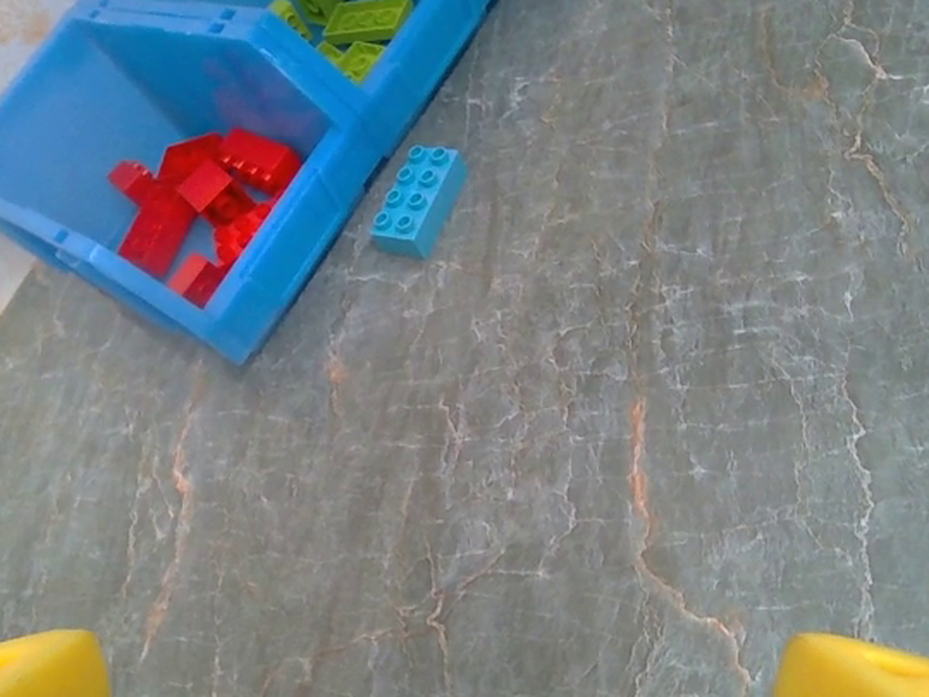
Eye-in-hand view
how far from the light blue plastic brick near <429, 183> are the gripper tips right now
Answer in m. 0.33
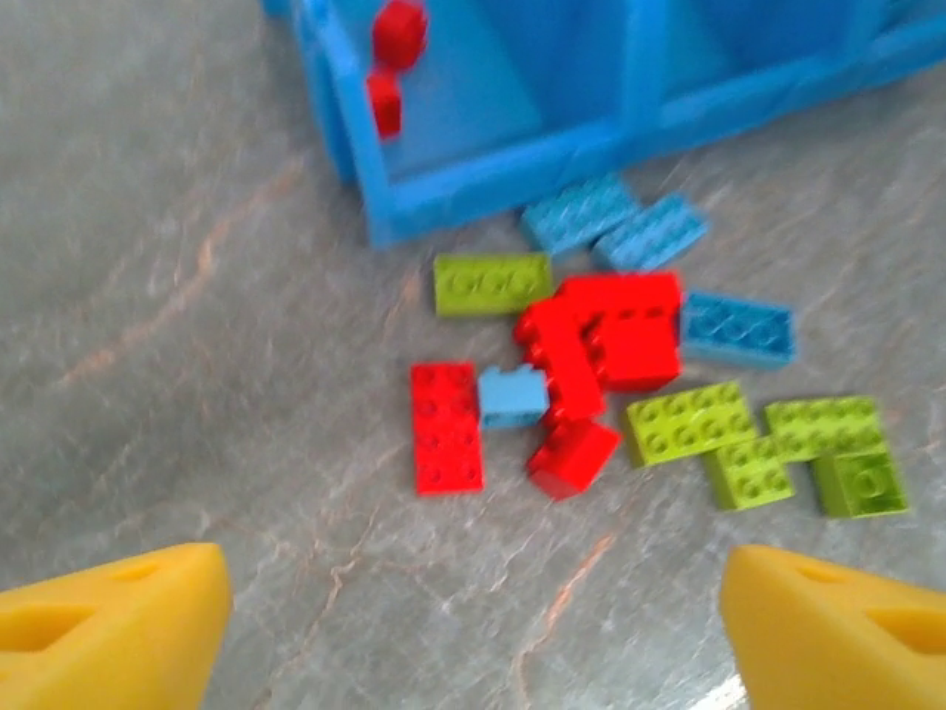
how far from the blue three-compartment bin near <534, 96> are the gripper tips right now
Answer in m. 0.35
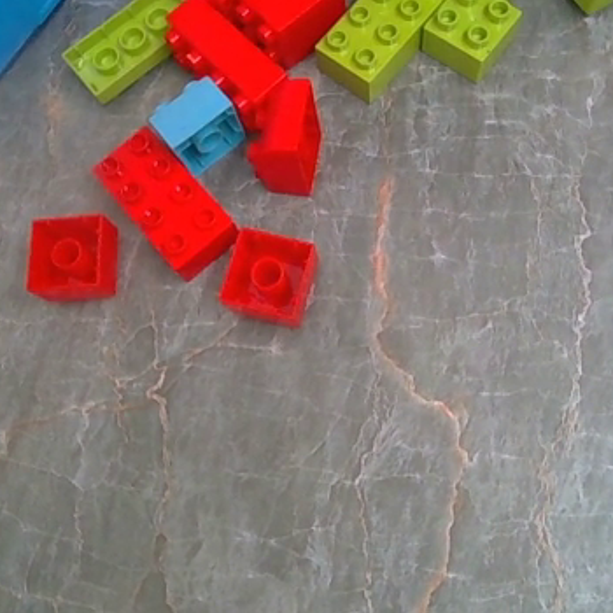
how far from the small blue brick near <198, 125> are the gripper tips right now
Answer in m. 0.22
